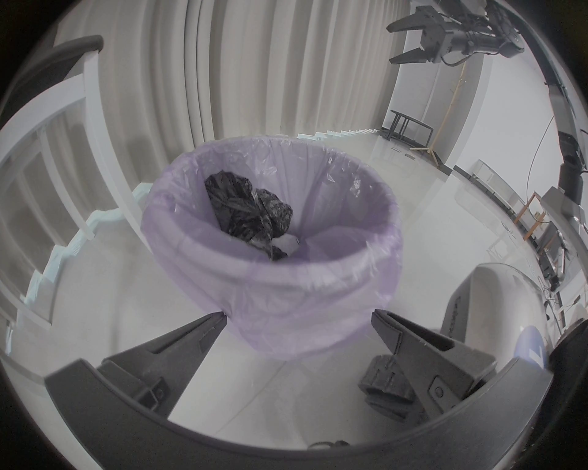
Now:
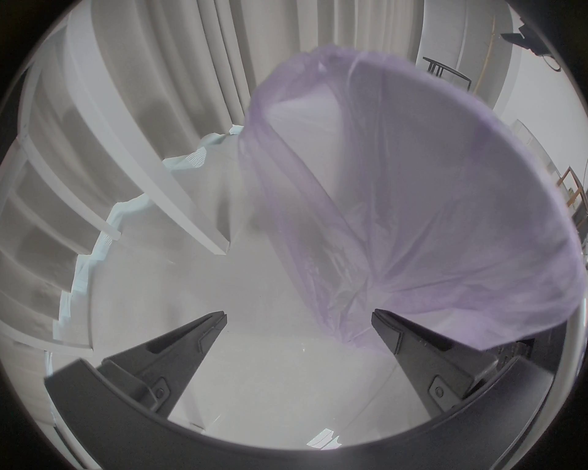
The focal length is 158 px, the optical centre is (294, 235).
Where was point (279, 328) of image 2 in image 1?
[186, 318]
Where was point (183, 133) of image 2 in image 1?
[157, 165]
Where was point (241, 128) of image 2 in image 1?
hidden
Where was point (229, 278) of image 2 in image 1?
[162, 278]
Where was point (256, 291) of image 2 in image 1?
[177, 289]
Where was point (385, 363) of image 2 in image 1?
[268, 365]
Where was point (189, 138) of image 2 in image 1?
[161, 168]
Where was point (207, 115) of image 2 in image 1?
[179, 153]
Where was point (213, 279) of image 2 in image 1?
[152, 278]
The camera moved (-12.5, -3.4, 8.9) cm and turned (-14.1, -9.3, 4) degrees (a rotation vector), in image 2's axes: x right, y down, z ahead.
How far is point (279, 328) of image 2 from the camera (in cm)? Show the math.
In image 1: (186, 318)
Lens distortion: too large to triangulate
Depth by eye ≈ 20.8 cm
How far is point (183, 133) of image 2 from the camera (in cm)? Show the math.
In image 1: (157, 165)
Lens distortion: too large to triangulate
Depth by eye ≈ 33.5 cm
